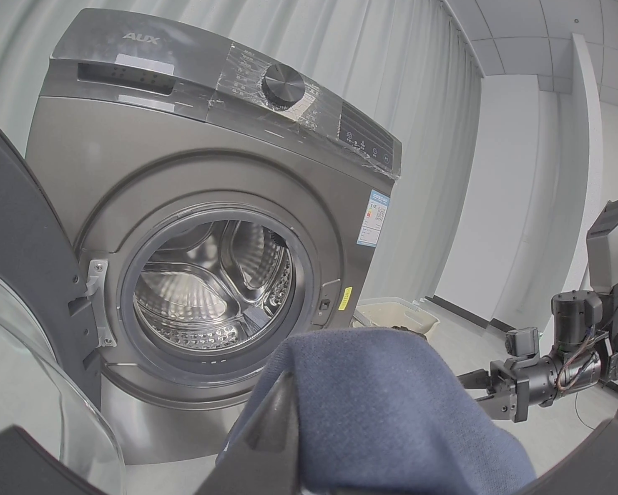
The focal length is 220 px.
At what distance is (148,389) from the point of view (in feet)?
0.880

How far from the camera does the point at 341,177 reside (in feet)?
1.146

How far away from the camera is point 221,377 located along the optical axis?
345mm

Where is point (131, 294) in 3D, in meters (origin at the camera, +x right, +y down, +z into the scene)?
(-0.232, 0.060, 0.228)

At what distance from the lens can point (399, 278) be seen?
5.508 ft

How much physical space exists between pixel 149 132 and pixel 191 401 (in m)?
0.441

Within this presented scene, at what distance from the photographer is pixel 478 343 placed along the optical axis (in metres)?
1.419

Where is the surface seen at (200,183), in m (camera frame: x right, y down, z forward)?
(-0.136, -0.080, 0.248)

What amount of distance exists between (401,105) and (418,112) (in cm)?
22.2

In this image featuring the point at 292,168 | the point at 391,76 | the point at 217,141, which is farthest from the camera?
the point at 391,76

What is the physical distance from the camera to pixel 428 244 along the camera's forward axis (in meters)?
1.812

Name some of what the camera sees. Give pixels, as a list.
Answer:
- blue garment (391, 419)

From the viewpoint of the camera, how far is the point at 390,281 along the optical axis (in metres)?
1.613

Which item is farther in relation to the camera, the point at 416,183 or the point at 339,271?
the point at 416,183

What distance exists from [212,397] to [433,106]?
80.27 inches

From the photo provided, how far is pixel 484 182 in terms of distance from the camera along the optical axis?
1.911 m

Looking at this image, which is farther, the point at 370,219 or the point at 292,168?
the point at 370,219

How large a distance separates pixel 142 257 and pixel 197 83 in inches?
8.48
